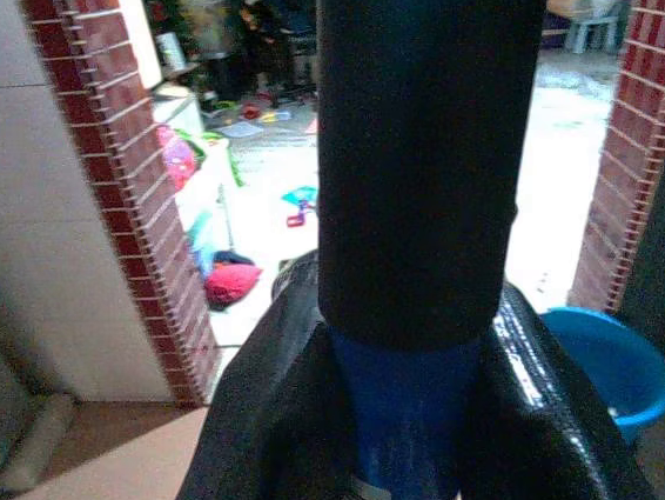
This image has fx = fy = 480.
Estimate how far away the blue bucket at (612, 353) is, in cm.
83.4
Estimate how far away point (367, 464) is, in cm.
6.9
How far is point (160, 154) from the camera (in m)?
0.935
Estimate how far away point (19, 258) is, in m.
0.915
